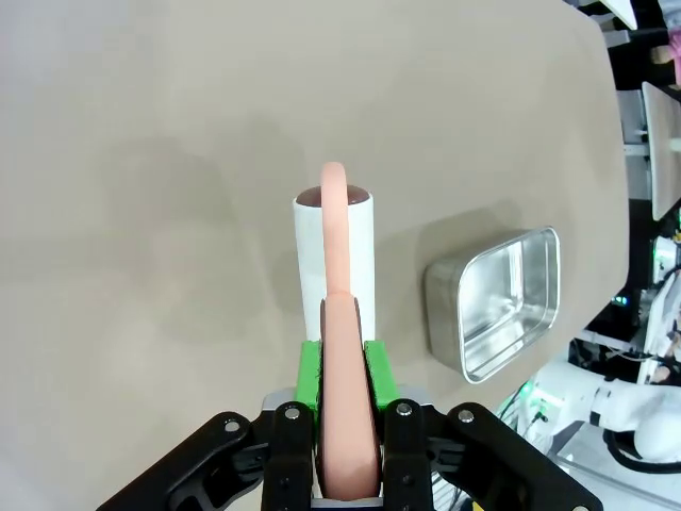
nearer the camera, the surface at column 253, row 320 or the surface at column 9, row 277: surface at column 9, row 277
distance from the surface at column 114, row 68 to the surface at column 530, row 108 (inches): 18.4
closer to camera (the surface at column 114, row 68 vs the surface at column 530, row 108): surface at column 114, row 68
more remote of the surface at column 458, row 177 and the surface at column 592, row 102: surface at column 592, row 102
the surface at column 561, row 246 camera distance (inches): 19.9
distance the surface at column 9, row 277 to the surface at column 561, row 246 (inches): 24.8
